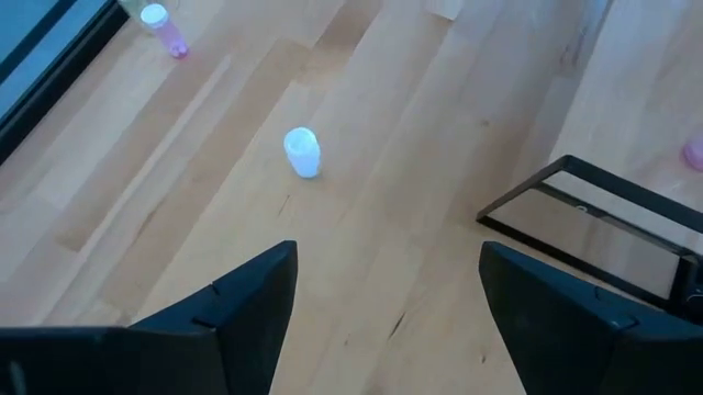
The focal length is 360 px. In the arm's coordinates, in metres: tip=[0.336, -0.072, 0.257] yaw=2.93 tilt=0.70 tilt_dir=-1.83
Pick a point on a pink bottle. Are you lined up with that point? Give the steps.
Pink bottle: pixel (159, 23)
Going straight down, the gripper lands at: (355, 309)
Error right in the image ≈ -0.222 m
Error up in the image ≈ 0.302 m
Image right, in the arm's axes = (cos(yaw), sin(yaw)) = (cos(2.93), sin(2.93)) = (-0.978, 0.210)
Image up, in the arm's axes = (-sin(yaw), cos(yaw)) = (-0.210, -0.978)
Move = error right × image right + error up × image up = -0.222 × (-0.978, 0.210) + 0.302 × (-0.210, -0.978) = (0.154, -0.342) m
Goal = tip + move = (0.336, -0.072) + (0.154, -0.342) = (0.490, -0.414) m
Length of the move = √(0.154² + (-0.342)²) = 0.375 m
Lined up (within 0.02 m)? 0.375 ≥ 0.02, so no
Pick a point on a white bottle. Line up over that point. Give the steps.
White bottle: pixel (301, 146)
Going straight down, the gripper lands at: (355, 309)
Error right in the image ≈ -0.055 m
Error up in the image ≈ 0.148 m
Image right, in the arm's axes = (cos(yaw), sin(yaw)) = (cos(2.93), sin(2.93)) = (-0.978, 0.210)
Image up, in the arm's axes = (-sin(yaw), cos(yaw)) = (-0.210, -0.978)
Move = error right × image right + error up × image up = -0.055 × (-0.978, 0.210) + 0.148 × (-0.210, -0.978) = (0.023, -0.156) m
Goal = tip + move = (0.336, -0.072) + (0.023, -0.156) = (0.359, -0.228) m
Length of the move = √(0.023² + (-0.156)²) = 0.158 m
Lined up before the move (within 0.02 m)? 0.158 ≥ 0.02, so no
